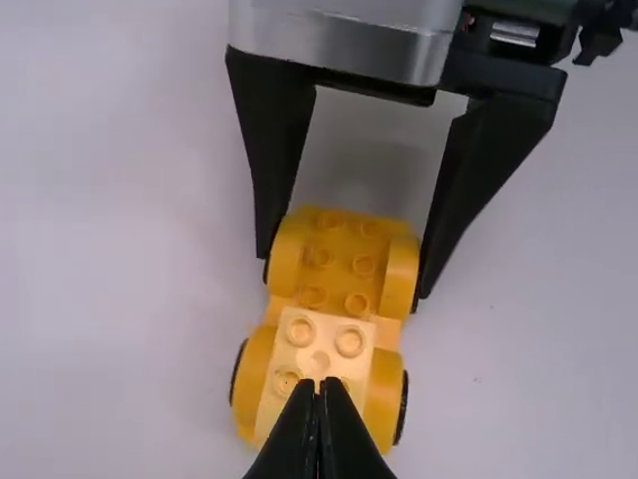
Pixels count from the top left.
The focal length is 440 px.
[request] does the point at column 73, row 39 sit further than 500 millimeters away from the lens
[reply] no
[request] does the point at column 48, row 369 sit further than 400 millimeters away from the lens
[reply] no
[request] does the point at column 406, row 208 sit further than 400 millimeters away from the lens
[reply] no
[request] does the point at column 168, row 264 sit further than 100 millimeters away from the lens
[reply] yes
[request] does the point at column 523, row 221 sit further than 400 millimeters away from the lens
[reply] no
